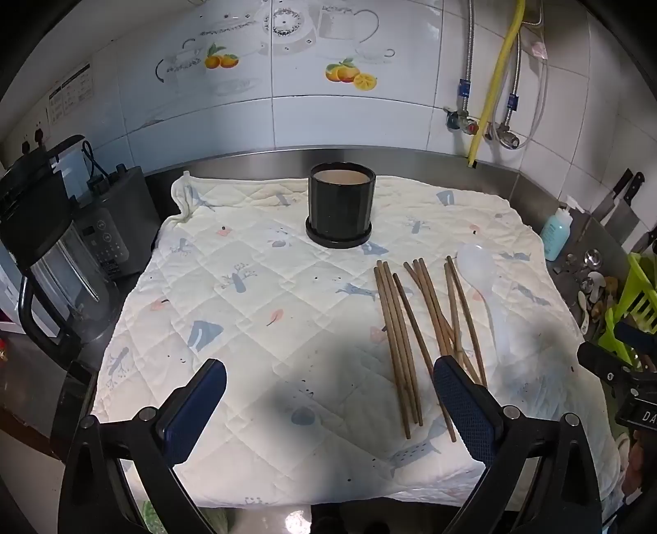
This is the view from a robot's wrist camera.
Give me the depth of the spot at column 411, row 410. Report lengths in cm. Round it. 23 cm
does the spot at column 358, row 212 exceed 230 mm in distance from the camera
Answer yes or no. Yes
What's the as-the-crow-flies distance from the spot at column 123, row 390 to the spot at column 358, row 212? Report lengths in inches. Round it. 16 in
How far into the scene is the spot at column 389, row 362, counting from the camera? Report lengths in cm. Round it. 27 cm
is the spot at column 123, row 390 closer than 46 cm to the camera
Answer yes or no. Yes
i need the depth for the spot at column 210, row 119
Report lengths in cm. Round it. 38 cm
